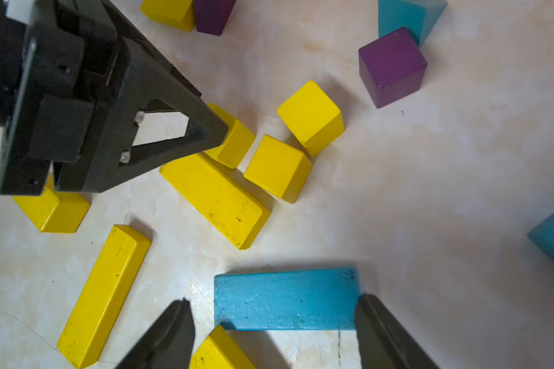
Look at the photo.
The gripper's vertical error to the cube at pixel (309, 112), expressed in its own frame, is 1.4 inches up.
Lining my fingers up with the yellow block at pixel (98, 305) takes a sideways move of 5.1 inches to the left.
The left/right displacement of the cube at pixel (309, 112) relative to the tool tip is 0.8 inches to the right.
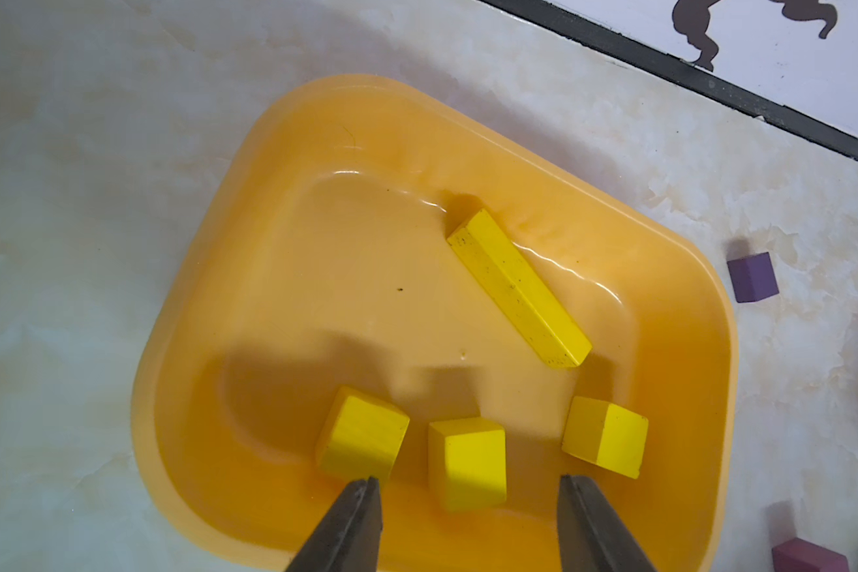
Lining my fingers up with the orange-yellow tub at pixel (323, 292) takes a sideways move of 2.7 inches to the left.
The left/right displacement of the yellow cube at pixel (366, 425) relative to the tool tip is 1.6 inches to the left.
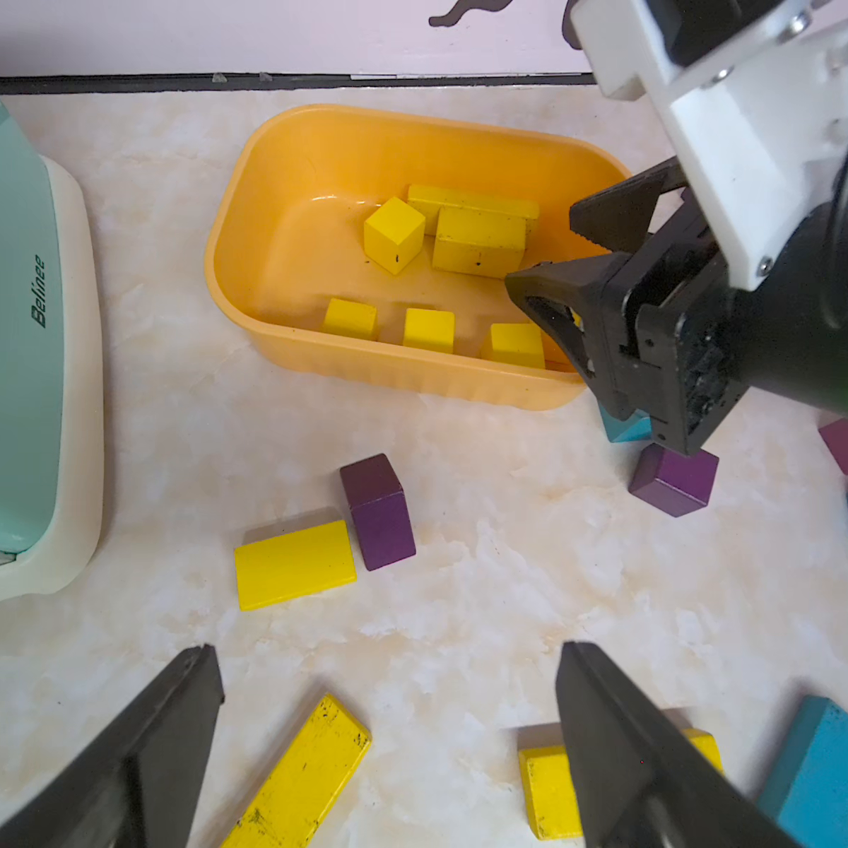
Lining my fingers up with the orange-yellow plastic tub at pixel (325, 160) takes a sideways move of 1.6 inches to the left.
The left/right displacement of the yellow bar at pixel (297, 796) relative to the tool tip is 1.5 inches to the left.
